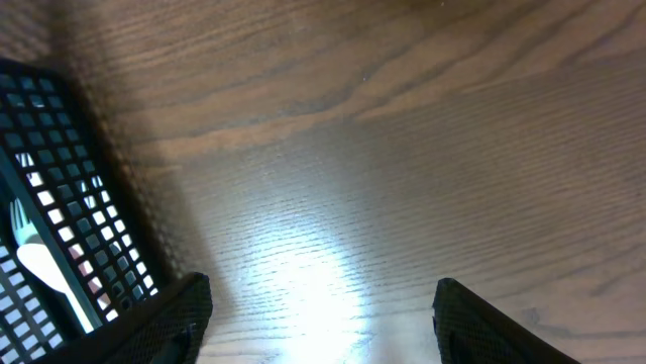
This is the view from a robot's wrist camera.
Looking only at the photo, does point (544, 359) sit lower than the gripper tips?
Yes

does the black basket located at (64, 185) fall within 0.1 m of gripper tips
No

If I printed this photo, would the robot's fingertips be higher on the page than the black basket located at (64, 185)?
No

